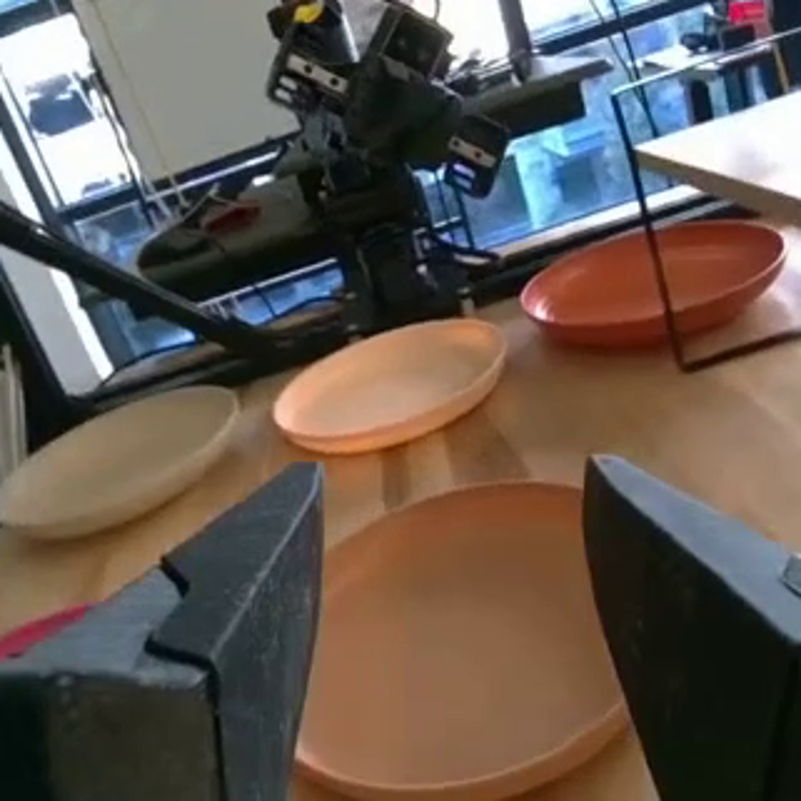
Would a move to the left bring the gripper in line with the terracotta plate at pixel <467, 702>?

no

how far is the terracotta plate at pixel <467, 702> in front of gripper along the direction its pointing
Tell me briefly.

158 millimetres forward.

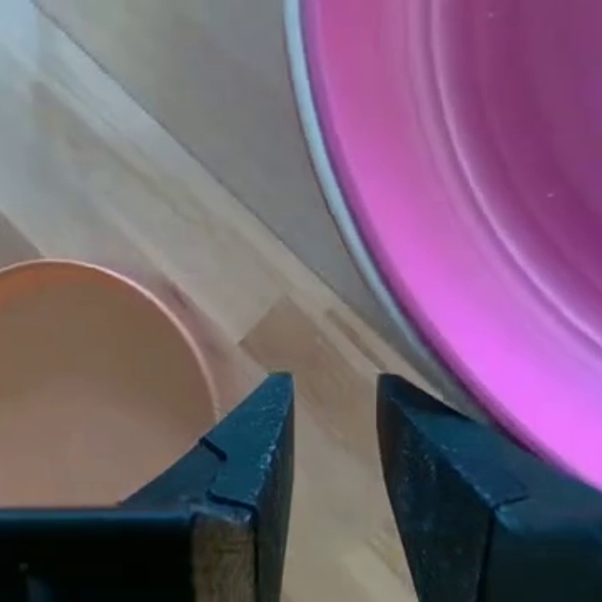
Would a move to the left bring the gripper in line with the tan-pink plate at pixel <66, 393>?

yes

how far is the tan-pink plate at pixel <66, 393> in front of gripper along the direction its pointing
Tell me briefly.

176 millimetres forward.

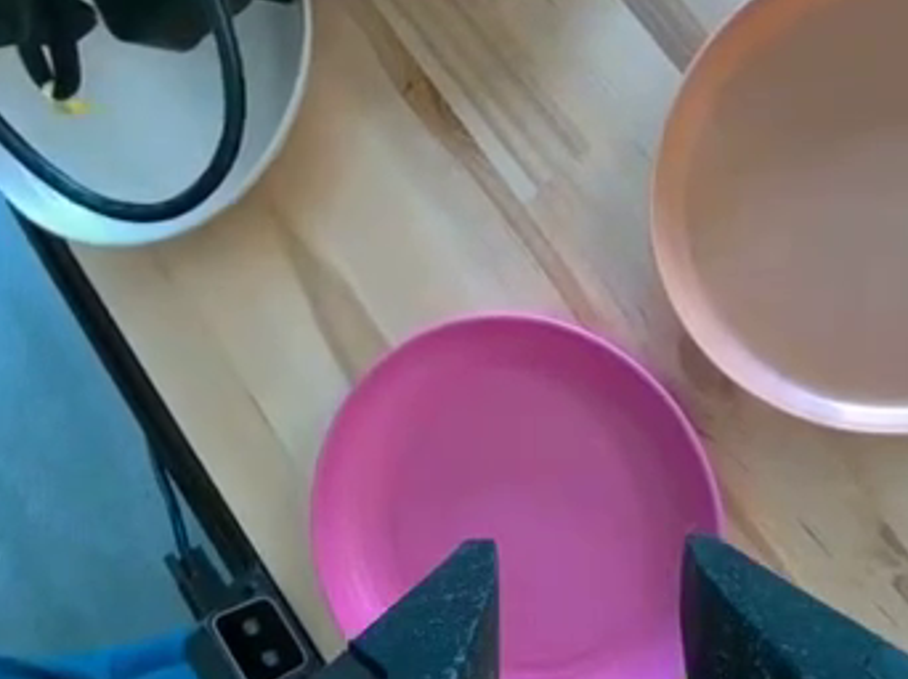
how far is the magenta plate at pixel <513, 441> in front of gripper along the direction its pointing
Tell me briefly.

279 millimetres forward.

